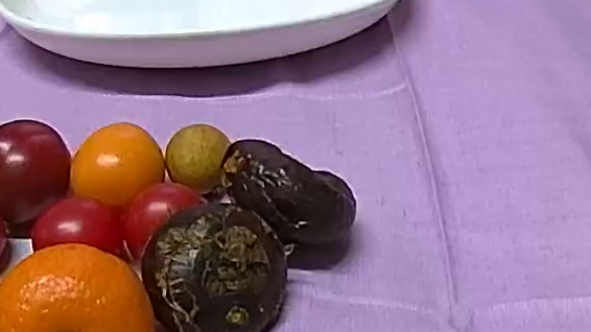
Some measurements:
### If the arm must grab whichever item is horizontally nearer the left edge of the image, which does it take, the orange fruit @ <70, 323> or the dark brown fruit @ <215, 270>?
Options: the orange fruit | the dark brown fruit
the orange fruit

### Suppose the right side of the image were blacked out. Would the orange fruit @ <70, 323> be hidden?
Options: no | yes
no

